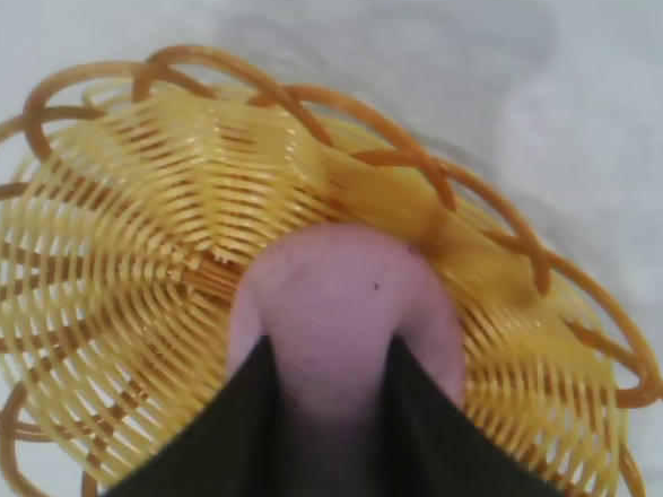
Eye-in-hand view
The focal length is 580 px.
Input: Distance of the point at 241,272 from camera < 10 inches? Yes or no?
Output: yes
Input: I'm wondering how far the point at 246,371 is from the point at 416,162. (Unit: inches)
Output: 2
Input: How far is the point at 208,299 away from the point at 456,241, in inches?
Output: 3
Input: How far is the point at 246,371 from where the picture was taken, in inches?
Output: 4
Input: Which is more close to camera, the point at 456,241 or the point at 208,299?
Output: point at 456,241
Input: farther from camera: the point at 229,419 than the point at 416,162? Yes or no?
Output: no
